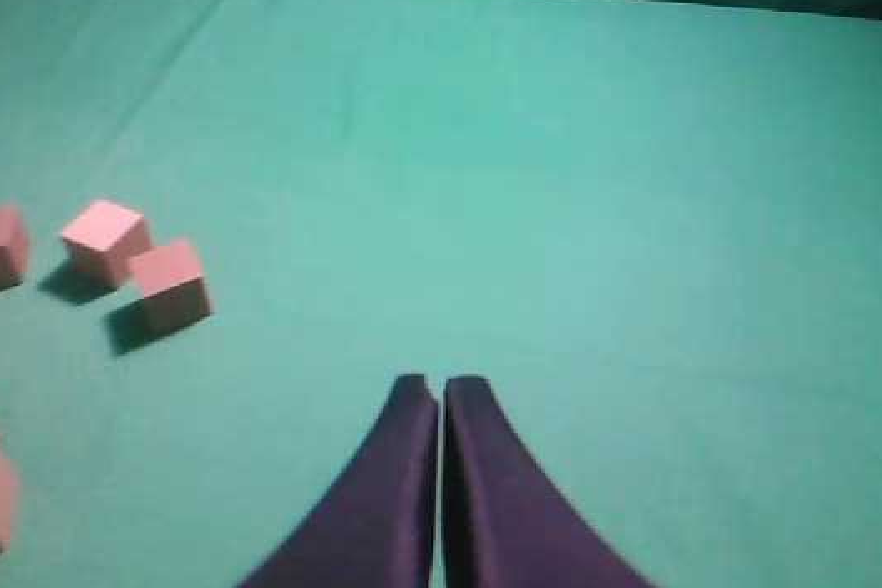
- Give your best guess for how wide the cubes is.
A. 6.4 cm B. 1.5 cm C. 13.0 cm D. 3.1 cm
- D.
